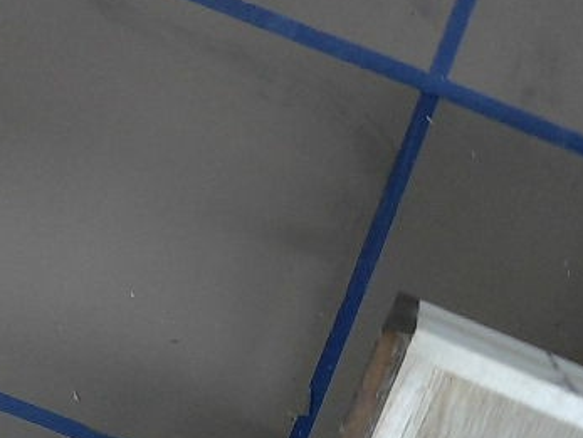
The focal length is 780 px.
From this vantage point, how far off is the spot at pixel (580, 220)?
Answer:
about 40.0 cm
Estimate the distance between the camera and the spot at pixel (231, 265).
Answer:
about 42.4 cm
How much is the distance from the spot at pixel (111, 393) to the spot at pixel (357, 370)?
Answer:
about 13.6 cm
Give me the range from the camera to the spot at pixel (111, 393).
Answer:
about 43.6 cm
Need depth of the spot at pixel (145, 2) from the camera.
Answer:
about 42.0 cm
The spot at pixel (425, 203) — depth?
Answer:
about 40.9 cm
